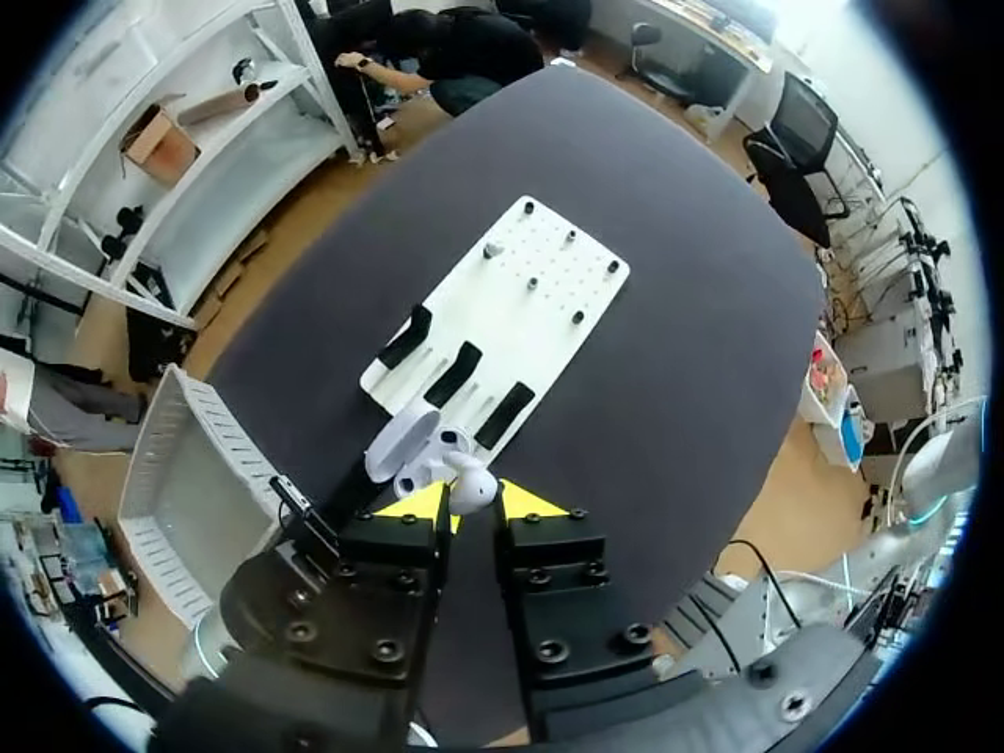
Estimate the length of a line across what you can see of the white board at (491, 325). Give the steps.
Actual span ~ 16.0 cm
Endpoints: (439, 284), (558, 377)
Span in the image = sqrt((558 - 439)**2 + (377 - 284)**2) = 151 px
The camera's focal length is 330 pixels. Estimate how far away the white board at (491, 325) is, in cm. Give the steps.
Distance from the camera = focal length * actual span / span in the image = 330 * 16.0 / 151 = 35.0 cm
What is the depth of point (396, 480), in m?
0.158
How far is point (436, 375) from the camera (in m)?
0.335
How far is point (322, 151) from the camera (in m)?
1.099
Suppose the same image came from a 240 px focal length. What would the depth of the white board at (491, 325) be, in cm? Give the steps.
Distance from the camera = focal length * actual span / span in the image = 240 * 16.0 / 151 = 25.4 cm
